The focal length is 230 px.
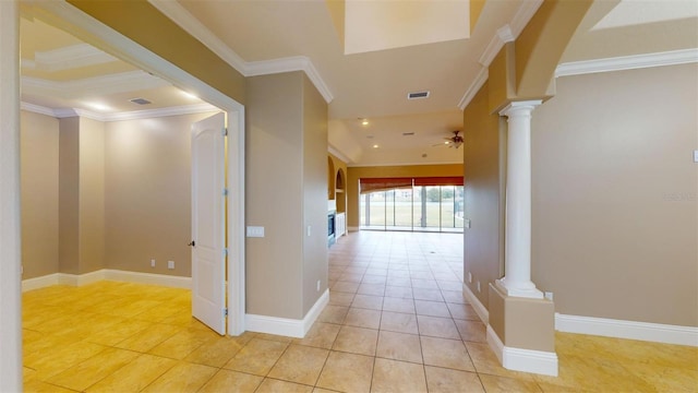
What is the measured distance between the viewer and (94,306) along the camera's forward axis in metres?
3.24

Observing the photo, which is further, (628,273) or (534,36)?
(628,273)

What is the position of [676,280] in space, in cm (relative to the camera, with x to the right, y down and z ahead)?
(332, 84, 237)

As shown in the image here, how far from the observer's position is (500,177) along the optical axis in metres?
2.36

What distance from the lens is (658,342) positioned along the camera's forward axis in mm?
2398

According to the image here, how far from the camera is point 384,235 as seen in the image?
9.19 m

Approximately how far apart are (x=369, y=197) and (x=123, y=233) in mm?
8181

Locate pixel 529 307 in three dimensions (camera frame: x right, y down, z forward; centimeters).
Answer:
(159, 97, 206)

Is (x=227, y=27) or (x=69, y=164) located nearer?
(x=227, y=27)

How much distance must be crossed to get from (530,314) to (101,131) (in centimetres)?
671

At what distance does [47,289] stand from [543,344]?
22.2 ft

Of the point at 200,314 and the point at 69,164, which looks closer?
the point at 200,314

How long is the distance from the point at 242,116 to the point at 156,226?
2.89 metres

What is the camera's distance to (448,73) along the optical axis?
2730 mm

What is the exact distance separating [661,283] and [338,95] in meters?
4.18

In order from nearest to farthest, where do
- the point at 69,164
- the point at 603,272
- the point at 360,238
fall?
the point at 603,272 < the point at 69,164 < the point at 360,238

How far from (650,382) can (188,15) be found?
4794mm

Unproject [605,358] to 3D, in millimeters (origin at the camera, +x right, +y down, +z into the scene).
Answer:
(2407, 1518, 2193)

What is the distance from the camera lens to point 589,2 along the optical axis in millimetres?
1462

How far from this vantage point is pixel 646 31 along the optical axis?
6.80 ft

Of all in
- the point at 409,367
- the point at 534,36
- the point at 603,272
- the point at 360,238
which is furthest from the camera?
the point at 360,238

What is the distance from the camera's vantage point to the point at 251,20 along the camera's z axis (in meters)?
1.95

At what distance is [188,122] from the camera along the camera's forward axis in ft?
12.7
